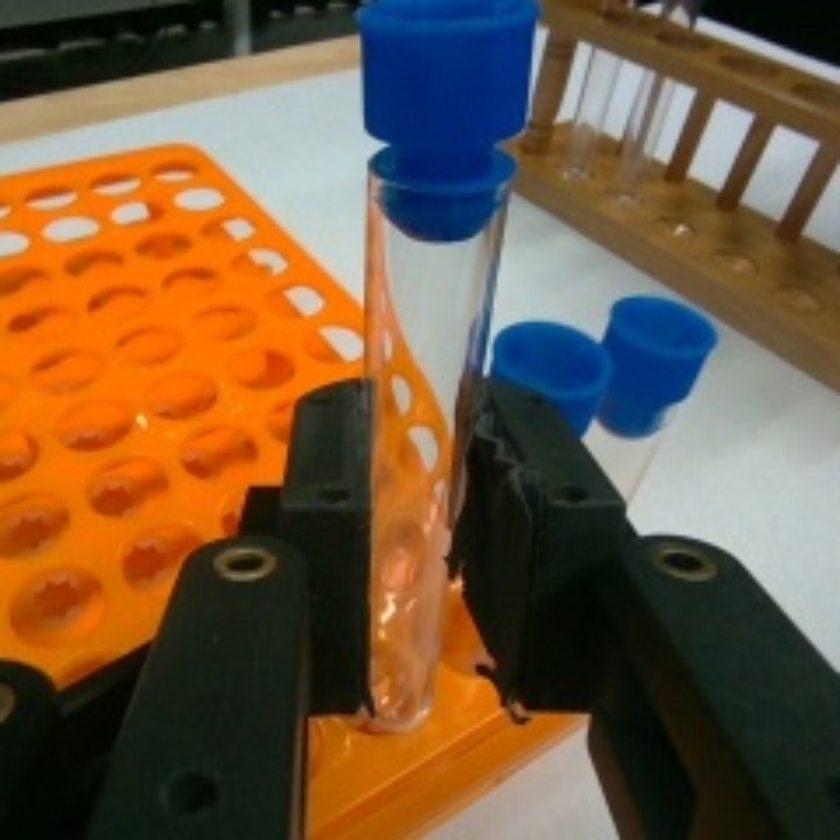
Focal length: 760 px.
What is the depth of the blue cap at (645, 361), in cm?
11.9
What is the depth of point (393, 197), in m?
0.066
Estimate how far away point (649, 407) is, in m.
0.120
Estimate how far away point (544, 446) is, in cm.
8.3
